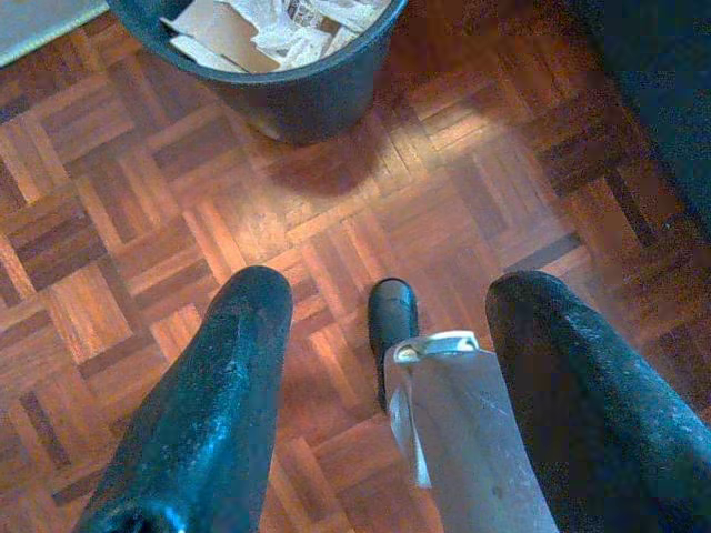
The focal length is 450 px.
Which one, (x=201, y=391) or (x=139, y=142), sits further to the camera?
(x=139, y=142)

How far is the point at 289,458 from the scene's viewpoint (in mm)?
642

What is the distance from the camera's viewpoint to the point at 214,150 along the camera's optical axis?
0.66m

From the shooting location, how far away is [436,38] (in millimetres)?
660

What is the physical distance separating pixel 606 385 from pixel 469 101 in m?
0.66

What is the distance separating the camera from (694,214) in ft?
2.08

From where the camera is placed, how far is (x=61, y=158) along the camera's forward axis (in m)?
0.67

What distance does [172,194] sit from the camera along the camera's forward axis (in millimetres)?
662

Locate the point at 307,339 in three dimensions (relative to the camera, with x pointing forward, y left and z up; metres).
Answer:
(0.650, 0.071, -0.106)

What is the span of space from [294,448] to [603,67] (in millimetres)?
717

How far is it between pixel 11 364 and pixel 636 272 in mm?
924

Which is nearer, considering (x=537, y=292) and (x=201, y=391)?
(x=201, y=391)

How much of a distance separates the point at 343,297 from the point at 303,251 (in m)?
0.09

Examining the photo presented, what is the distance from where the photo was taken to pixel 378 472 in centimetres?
64.2

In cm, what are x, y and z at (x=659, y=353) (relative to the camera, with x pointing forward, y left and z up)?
(64.2, -44.0, -12.7)

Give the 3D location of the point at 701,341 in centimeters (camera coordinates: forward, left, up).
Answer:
(64.2, -50.1, -10.9)

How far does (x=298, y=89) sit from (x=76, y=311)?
1.642ft

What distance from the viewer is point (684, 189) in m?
0.62

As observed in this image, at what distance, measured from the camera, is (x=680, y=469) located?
0.05 metres

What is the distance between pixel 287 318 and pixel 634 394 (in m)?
0.07

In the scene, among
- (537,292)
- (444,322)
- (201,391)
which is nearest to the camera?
(201,391)

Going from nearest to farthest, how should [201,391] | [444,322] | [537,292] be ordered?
[201,391], [537,292], [444,322]

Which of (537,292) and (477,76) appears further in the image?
(477,76)
